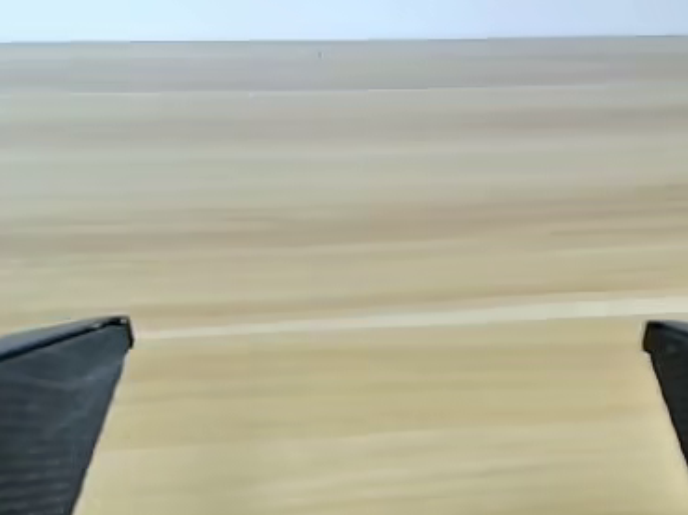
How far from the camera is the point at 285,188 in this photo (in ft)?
1.041

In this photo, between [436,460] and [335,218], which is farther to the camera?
[335,218]

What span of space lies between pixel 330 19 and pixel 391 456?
0.446 m

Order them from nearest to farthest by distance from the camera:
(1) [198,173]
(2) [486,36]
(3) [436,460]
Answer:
(3) [436,460] → (1) [198,173] → (2) [486,36]

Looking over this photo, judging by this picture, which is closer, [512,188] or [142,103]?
[512,188]

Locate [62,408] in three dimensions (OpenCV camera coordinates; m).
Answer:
(-0.038, 0.021, 0.079)

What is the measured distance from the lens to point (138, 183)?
0.321 metres

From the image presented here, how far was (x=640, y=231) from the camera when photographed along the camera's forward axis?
11.08 inches

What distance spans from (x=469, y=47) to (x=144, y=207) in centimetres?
36.3

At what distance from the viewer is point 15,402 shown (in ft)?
0.224

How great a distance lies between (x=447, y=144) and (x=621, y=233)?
129 mm

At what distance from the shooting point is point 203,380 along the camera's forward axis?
8.12 inches

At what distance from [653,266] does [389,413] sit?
0.510 feet

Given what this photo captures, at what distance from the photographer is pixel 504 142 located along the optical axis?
0.370 m

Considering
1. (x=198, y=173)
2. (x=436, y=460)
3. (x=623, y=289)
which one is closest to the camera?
(x=436, y=460)

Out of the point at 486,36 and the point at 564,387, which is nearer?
the point at 564,387

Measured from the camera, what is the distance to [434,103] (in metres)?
0.431

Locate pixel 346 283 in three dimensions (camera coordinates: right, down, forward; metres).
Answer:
(0.001, 0.012, 0.249)

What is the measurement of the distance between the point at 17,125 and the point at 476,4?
15.47 inches

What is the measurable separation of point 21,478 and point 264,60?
48.4cm

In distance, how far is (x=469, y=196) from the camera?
1.018ft

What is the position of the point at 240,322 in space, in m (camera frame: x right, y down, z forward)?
(-0.042, 0.027, 0.230)

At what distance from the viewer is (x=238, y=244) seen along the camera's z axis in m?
0.273
